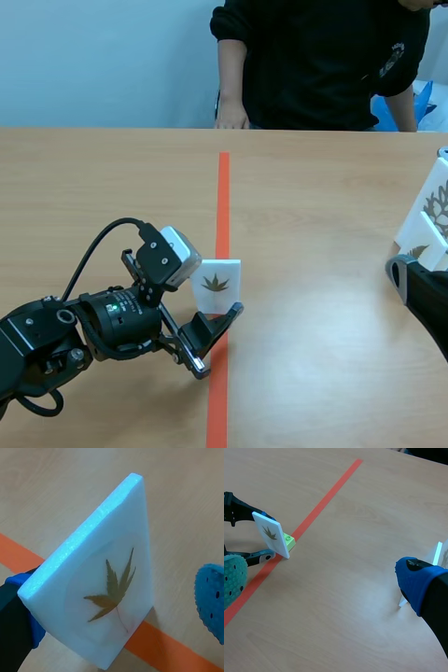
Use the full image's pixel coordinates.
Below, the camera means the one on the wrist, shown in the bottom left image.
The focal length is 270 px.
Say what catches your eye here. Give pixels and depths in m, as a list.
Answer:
- white leaf tile (106,546): 0.089 m

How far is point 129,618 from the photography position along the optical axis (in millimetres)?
134

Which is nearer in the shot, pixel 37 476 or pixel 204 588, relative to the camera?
pixel 204 588

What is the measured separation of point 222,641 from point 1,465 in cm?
24.9

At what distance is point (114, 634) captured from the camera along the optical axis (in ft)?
0.41

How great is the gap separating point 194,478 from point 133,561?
143 mm

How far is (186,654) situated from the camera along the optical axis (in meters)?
0.14

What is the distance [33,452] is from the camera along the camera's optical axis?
0.874 ft

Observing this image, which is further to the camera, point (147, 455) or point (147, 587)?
point (147, 455)

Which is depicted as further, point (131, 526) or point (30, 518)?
point (30, 518)

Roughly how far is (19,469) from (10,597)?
7.60 inches

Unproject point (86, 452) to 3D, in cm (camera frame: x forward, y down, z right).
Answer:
(25.7, -10.4, -2.4)

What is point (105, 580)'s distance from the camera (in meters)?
0.10

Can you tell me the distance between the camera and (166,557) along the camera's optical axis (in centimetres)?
17.8

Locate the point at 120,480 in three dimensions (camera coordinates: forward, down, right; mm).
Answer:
(228, -68, 7)

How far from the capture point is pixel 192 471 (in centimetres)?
22.6

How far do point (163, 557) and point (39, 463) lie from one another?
0.522 feet

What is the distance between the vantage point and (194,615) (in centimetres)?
15.3
